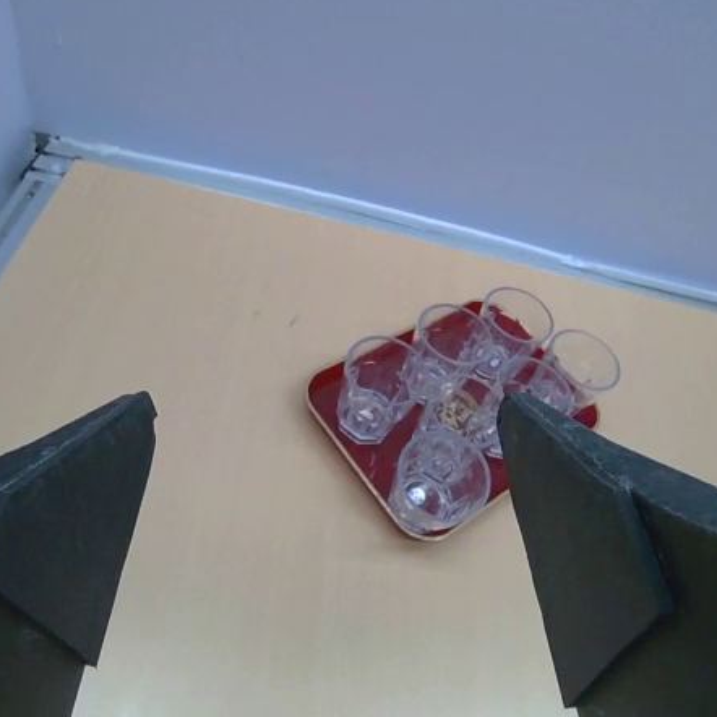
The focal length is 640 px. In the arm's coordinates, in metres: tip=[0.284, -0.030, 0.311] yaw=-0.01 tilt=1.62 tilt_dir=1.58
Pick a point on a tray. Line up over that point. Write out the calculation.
Tray: at (373, 461)
Where the gripper would land: (226, 702)
Error right in the picture ≈ 0.090 m
Error up in the picture ≈ 0.170 m
Picture right, in the arm's axes = (cos(yaw), sin(yaw)) = (cos(-0.01), sin(-0.01)) = (1.000, -0.010)
Picture up, in the arm's axes = (-sin(yaw), cos(yaw)) = (0.010, 1.000)
Move = error right · picture right + error up · picture up = 0.090 · (1.000, -0.010) + 0.170 · (0.010, 1.000) = (0.092, 0.169) m
Goal = tip + move = (0.284, -0.030) + (0.092, 0.169) = (0.376, 0.139) m
Length of the move = √(0.092² + 0.169²) = 0.192 m
Lined up before the move (within 0.02 m)? 0.192 ≥ 0.02, so no
